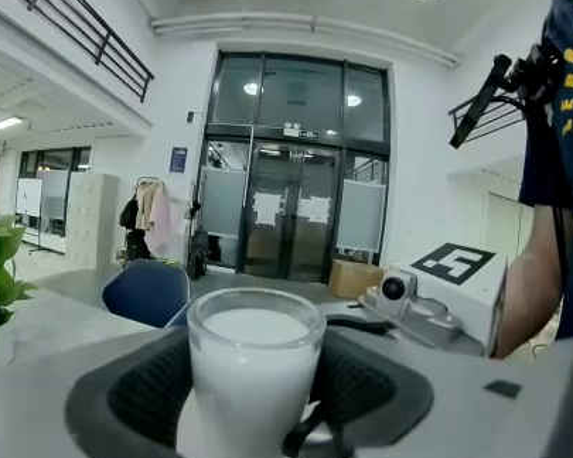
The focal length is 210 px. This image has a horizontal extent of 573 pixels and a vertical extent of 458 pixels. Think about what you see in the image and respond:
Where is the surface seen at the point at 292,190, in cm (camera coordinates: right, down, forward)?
(10.9, -70.4, 383.3)

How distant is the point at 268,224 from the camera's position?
3821 millimetres

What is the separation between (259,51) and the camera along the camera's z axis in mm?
3595

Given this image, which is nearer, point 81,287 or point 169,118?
point 81,287

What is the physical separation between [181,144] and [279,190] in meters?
1.934

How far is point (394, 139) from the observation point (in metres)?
3.731

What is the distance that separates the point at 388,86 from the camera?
379.9 centimetres

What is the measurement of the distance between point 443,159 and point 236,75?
4.389m

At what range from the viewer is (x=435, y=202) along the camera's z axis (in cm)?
371.0

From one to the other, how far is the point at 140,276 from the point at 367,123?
445.5 centimetres

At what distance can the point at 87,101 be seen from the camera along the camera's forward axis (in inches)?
68.85

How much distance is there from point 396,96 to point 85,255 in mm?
6499

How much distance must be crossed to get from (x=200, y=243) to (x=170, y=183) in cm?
120.7

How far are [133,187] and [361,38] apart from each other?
5117mm

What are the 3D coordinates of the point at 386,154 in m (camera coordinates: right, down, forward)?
(1.965, -1.413, 3.902)

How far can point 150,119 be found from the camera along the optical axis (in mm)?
3142

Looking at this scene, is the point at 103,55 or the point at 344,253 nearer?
the point at 103,55

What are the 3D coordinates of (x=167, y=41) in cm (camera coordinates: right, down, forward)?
(-234.7, -399.5, 314.5)

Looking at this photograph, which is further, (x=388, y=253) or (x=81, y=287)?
(x=388, y=253)

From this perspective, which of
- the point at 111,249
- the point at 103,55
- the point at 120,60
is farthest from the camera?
the point at 111,249

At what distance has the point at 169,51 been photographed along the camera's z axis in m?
3.168

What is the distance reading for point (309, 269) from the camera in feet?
12.822

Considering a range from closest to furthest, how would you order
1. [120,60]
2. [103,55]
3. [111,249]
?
[103,55], [120,60], [111,249]
